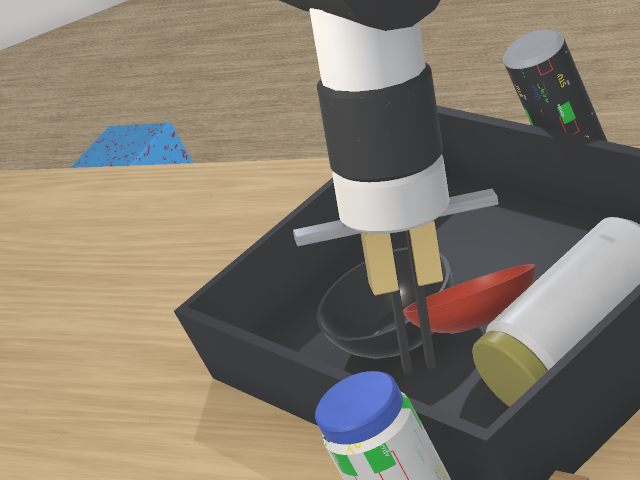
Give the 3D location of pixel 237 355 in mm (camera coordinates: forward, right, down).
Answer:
(1575, -66, 93)

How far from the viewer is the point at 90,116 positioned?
14.531 feet

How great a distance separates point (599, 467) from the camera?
1355 millimetres

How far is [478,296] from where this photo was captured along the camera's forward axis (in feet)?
4.647

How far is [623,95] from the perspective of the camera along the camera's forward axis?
3.498m

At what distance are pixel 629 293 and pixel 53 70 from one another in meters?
3.477

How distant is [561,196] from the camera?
164.0cm

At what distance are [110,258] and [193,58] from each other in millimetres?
2568

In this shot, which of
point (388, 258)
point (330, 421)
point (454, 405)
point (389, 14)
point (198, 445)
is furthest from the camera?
point (198, 445)

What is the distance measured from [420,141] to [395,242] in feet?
2.100

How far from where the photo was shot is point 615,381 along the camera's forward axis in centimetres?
136.8

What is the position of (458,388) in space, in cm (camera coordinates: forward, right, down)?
(149.4, 10.5, 11.3)

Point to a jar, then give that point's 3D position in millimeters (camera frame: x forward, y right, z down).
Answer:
(559, 309), at (1394, 170, 49)

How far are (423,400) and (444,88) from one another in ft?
7.719

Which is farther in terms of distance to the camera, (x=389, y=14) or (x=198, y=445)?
(x=198, y=445)

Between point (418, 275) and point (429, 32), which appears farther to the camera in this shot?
point (429, 32)

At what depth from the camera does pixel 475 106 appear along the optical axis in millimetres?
3699

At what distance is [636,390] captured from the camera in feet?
4.535
